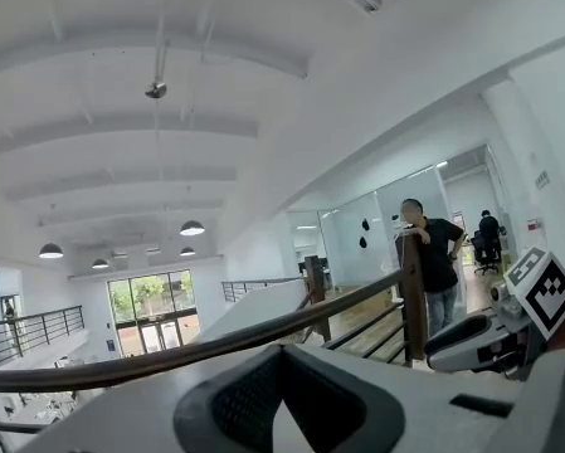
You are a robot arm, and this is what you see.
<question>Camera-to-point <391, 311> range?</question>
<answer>3.8 ft</answer>
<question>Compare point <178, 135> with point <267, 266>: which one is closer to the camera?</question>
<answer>point <178, 135></answer>
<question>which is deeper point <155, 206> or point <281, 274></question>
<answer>point <155, 206></answer>
